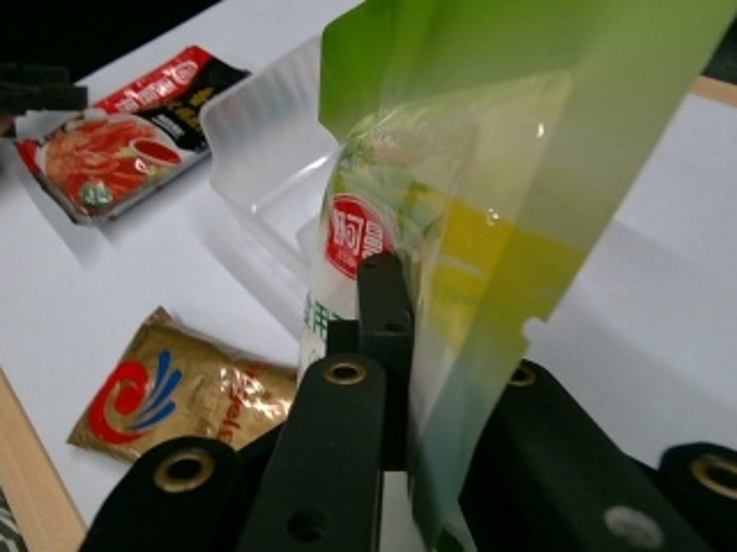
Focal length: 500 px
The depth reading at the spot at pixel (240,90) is 12.9 inches.
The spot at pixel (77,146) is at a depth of 16.1 inches.
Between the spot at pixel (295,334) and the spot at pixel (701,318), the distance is 9.2 inches.
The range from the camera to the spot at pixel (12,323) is 14.2 inches.
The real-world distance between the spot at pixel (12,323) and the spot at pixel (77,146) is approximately 6.0 inches.
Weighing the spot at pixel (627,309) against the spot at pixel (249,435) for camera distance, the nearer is the spot at pixel (249,435).
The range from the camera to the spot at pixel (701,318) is 11.1 inches.
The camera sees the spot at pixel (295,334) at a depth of 12.4 inches.
